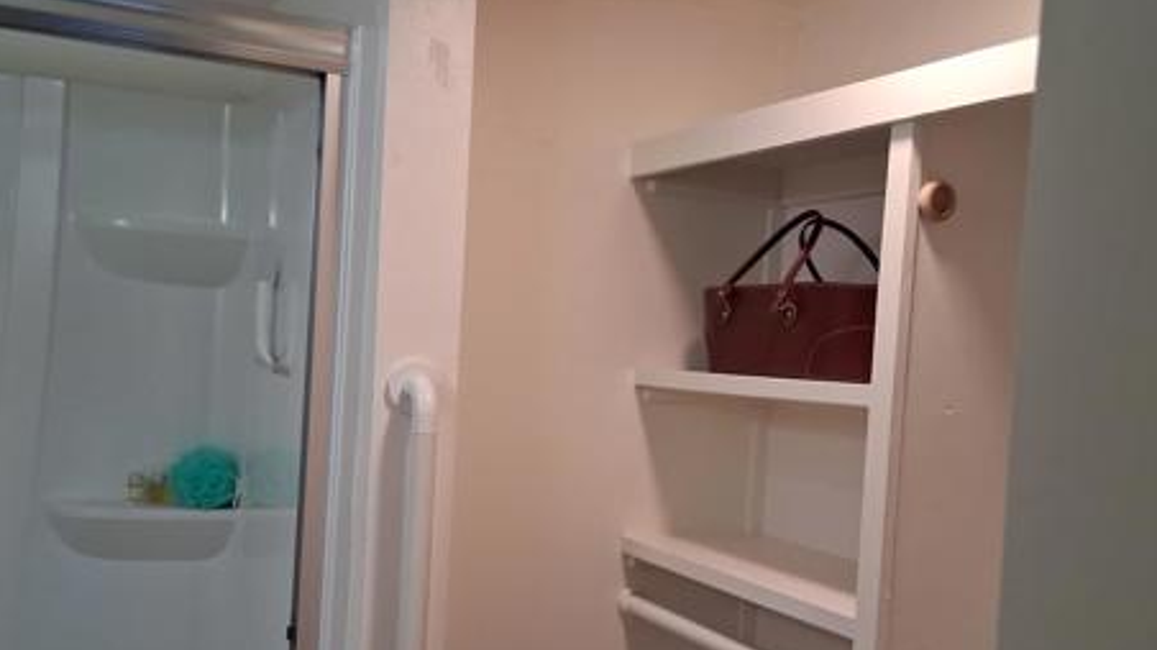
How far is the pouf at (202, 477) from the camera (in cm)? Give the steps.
Edges: (164, 477), (240, 477)
Actual size ≈ 15.2 cm
Size in pixels = 240 - 164 = 76 px
Focal length ≈ 1230 px
Distance = focal length · actual size / size in pixels = 1230 · 15.2 / 76 = 246.0 cm
